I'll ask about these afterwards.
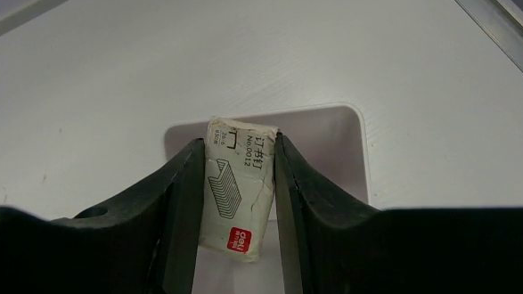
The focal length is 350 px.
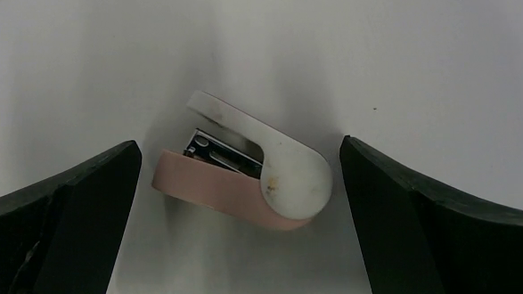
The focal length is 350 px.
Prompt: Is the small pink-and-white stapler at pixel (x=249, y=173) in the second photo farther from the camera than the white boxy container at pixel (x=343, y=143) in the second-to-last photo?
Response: no

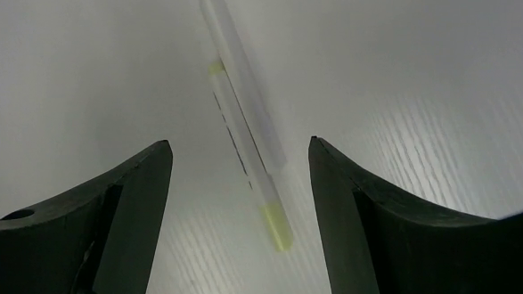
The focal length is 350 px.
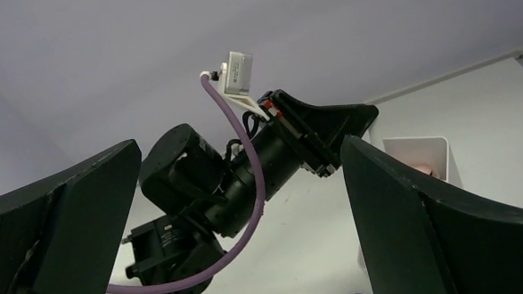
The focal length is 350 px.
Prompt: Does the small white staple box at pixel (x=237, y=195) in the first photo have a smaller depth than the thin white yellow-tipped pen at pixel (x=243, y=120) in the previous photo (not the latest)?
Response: yes

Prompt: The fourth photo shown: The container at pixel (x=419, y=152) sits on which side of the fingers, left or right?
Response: right

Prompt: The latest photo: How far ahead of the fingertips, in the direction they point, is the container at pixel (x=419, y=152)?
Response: 5.8 in

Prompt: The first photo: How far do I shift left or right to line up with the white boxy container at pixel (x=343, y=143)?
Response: 2.0 in right

